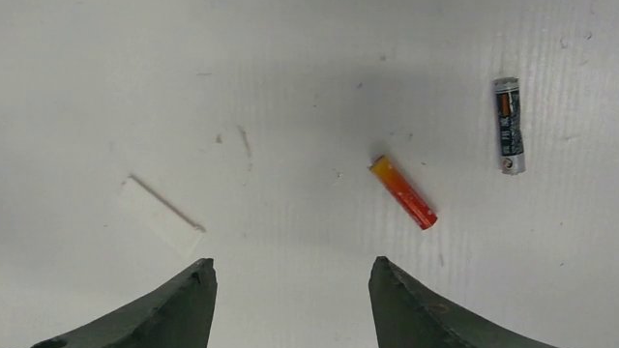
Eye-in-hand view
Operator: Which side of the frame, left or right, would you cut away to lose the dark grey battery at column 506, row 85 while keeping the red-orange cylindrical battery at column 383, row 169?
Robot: right
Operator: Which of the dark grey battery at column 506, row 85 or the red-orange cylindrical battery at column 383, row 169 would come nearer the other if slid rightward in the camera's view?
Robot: the red-orange cylindrical battery
